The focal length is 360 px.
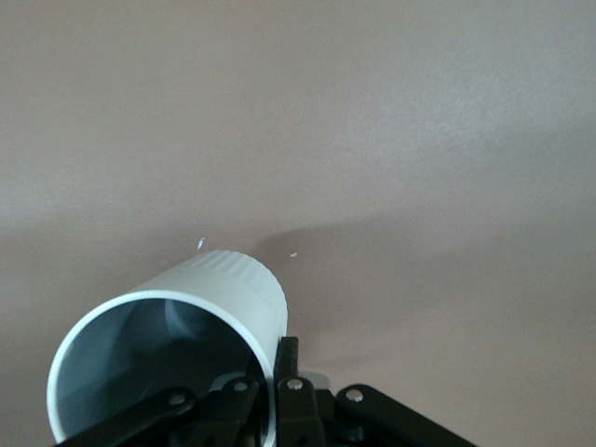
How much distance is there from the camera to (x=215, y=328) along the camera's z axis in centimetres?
22.0

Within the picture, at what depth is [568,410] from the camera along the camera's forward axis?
272 millimetres

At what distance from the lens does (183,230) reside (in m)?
0.269

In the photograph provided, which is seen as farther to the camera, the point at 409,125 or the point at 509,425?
the point at 509,425

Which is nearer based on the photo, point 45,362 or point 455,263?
point 455,263

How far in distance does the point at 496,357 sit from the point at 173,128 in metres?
0.294

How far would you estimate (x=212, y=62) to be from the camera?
0.253 metres

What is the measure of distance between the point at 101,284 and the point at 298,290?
15.2 centimetres

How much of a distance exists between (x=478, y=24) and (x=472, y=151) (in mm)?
85

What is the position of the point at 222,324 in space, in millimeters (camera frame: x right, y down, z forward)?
(-48, 61, 220)

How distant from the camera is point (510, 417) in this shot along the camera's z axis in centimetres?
27.5

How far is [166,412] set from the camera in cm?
10.3

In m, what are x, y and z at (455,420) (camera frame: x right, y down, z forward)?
(0.121, 0.152, 0.277)

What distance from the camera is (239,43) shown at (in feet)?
0.822

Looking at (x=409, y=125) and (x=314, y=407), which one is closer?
(x=314, y=407)

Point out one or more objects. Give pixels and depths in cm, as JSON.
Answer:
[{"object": "cup", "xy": [177, 345], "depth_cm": 20.8}]

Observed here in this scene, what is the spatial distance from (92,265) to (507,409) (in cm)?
33.7

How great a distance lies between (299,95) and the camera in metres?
0.253
